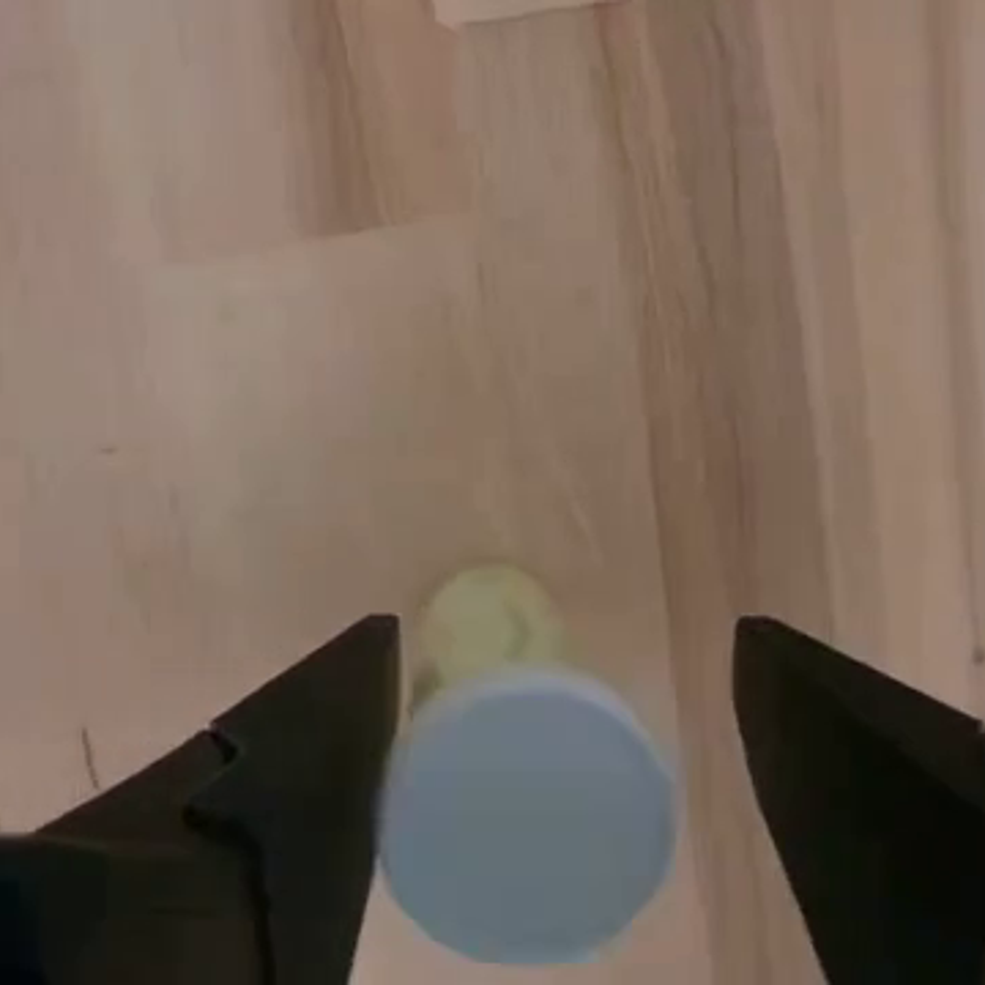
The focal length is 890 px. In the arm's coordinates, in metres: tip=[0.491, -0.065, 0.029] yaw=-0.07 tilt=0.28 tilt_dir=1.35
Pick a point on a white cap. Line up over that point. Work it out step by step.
White cap: pixel (529, 824)
Where the gripper would land: (584, 644)
Gap right in the picture ~ -0.009 m
Gap up in the picture ~ -0.008 m
Picture right, in the arm's axes = (cos(yaw), sin(yaw)) = (cos(-0.07), sin(-0.07)) = (0.998, -0.070)
Picture up, in the arm's axes = (-sin(yaw), cos(yaw)) = (0.070, 0.998)
Move = gap right * picture right + gap up * picture up = -0.009 * (0.998, -0.070) + (-0.008) * (0.070, 0.998) = (-0.010, -0.007) m
Target = tip + move = (0.491, -0.065) + (-0.010, -0.007) = (0.481, -0.072) m
Length of the move = sqrt((-0.010)**2 + (-0.007)**2) = 0.012 m
Lined up to begin with (within 0.02 m)? 0.012 < 0.02, so yes
